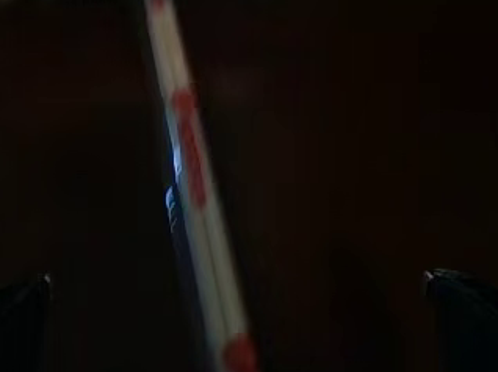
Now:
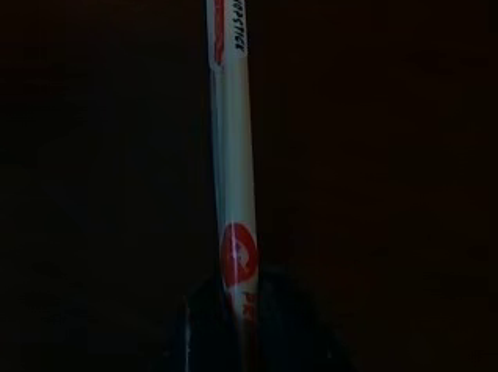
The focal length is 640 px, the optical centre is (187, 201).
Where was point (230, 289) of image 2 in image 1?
on the gripper
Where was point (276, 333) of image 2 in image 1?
on the gripper
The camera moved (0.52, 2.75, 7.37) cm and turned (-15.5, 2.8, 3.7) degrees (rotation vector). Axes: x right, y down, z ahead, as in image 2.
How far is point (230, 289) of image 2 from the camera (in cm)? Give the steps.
Match in image 1: it moves with the camera, so can't triangulate
Estimated depth ≈ 9.8 cm
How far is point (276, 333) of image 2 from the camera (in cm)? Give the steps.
Match in image 1: it moves with the camera, so can't triangulate
Estimated depth ≈ 8.8 cm
